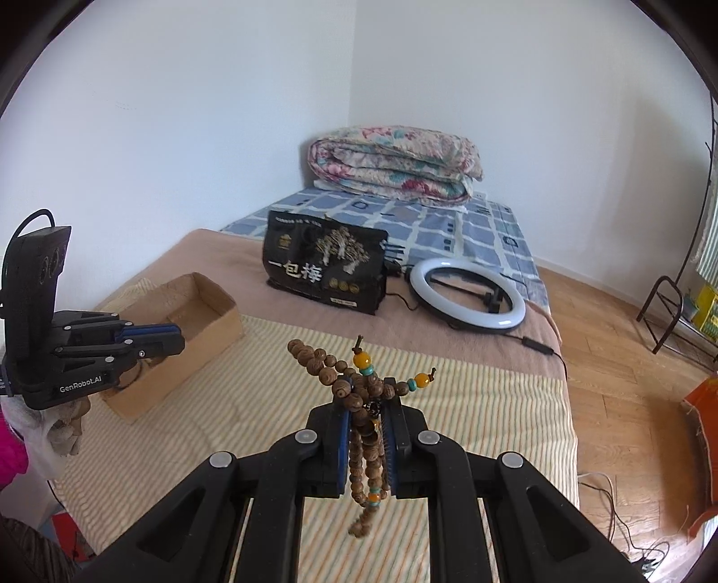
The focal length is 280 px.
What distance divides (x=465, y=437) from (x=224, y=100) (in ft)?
3.383

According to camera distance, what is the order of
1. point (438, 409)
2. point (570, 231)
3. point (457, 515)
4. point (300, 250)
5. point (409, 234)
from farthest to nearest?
1. point (570, 231)
2. point (409, 234)
3. point (300, 250)
4. point (438, 409)
5. point (457, 515)

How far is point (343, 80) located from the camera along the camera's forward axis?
113.2 cm

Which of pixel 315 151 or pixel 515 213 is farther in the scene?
pixel 515 213

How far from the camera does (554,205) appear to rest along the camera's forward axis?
121.9 cm

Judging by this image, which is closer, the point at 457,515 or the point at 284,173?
the point at 457,515

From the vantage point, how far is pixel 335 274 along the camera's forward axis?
46.9cm

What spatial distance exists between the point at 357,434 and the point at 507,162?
1617 millimetres

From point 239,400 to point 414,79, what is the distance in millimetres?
1651

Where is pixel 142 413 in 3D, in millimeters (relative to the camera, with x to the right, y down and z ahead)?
(-307, 143, 279)

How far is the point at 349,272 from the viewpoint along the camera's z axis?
0.458 metres

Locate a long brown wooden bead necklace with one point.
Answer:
(355, 390)

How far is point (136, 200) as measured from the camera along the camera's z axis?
1.588 ft

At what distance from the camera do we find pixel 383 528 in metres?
0.217

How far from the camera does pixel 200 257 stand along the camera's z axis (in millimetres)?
615

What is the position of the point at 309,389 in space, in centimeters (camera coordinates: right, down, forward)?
(-6.9, 10.4, 35.4)

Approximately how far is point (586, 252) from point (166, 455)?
2.020 metres

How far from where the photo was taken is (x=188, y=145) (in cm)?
56.7
